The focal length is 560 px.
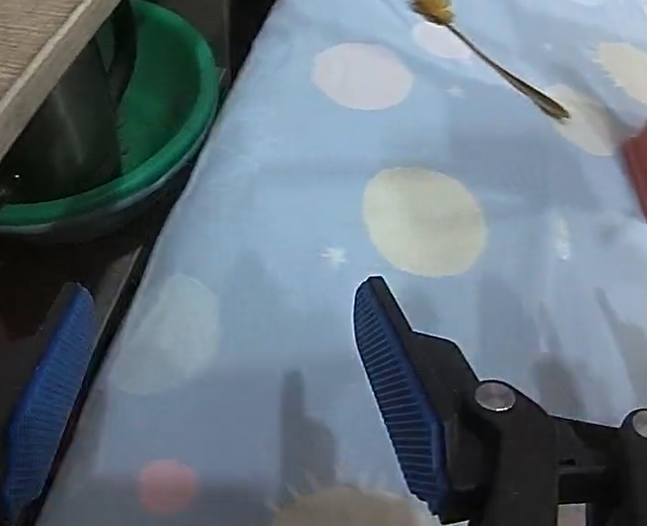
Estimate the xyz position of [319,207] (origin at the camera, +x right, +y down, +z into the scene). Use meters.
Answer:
(-0.001, -0.022, 0.222)

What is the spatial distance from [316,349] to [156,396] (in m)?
0.056

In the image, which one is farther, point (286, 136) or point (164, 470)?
point (286, 136)

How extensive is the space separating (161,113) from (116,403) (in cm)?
46.7

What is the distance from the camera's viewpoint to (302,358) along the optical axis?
7.52 inches

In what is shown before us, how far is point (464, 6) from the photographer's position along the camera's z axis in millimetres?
307

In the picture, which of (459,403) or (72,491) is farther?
(72,491)

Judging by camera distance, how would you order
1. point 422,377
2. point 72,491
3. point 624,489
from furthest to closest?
point 72,491 → point 422,377 → point 624,489

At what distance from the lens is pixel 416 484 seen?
0.083 m

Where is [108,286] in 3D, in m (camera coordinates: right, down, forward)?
(-0.209, 0.028, 0.525)

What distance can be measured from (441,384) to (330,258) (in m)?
0.125

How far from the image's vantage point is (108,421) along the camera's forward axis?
17.7 cm

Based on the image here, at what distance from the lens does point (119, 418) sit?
0.176 metres

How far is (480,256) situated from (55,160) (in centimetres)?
38.8

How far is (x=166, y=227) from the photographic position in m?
0.228

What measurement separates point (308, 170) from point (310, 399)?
9.6 cm

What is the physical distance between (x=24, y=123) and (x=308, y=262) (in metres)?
0.124

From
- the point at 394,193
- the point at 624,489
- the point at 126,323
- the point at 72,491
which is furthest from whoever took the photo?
the point at 394,193

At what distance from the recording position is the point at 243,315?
196 millimetres

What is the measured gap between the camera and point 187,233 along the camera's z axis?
0.218m

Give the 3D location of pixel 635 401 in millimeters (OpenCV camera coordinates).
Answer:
(127, 61, 197)

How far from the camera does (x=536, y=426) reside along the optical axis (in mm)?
79

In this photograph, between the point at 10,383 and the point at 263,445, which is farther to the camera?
the point at 263,445
